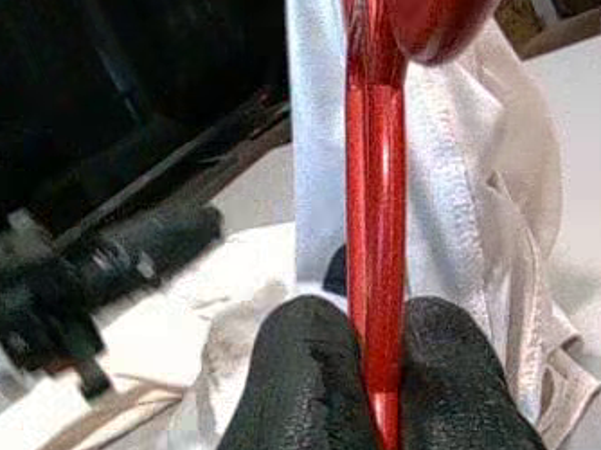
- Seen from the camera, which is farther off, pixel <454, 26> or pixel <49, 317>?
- pixel <49, 317>
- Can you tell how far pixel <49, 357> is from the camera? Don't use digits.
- thirty-two centimetres
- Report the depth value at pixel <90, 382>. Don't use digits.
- thirty-four centimetres
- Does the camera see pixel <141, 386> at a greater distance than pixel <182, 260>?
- yes
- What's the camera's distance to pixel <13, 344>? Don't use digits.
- thirty centimetres
